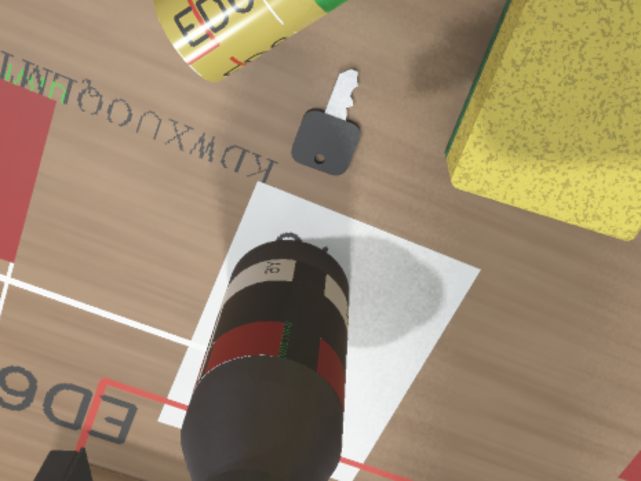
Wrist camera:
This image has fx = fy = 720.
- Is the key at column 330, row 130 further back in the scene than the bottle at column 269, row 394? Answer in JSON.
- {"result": true}
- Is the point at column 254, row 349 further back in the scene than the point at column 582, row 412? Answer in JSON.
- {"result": false}
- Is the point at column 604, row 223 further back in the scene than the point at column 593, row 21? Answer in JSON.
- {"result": true}
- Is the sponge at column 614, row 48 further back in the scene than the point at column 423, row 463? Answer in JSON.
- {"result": false}
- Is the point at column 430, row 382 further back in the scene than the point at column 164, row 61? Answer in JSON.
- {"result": true}
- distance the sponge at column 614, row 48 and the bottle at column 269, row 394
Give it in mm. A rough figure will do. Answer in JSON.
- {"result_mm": 144}
